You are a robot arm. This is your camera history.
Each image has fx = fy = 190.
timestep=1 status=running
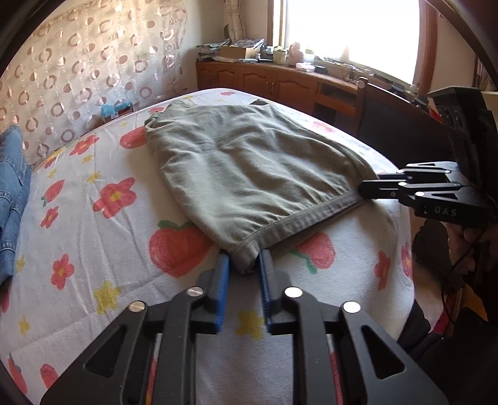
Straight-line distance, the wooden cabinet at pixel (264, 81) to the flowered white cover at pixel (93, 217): 142.8 centimeters.
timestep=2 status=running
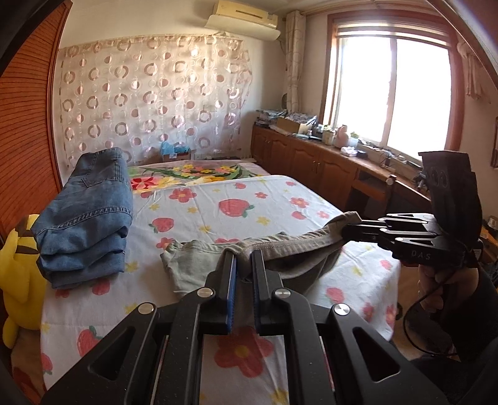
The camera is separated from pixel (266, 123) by 193.8 centimeters.
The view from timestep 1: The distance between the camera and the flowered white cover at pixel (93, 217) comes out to 14.1 centimeters.
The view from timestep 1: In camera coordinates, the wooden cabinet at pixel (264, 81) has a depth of 117.3 centimeters.
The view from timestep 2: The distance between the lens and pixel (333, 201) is 139.0 centimeters.
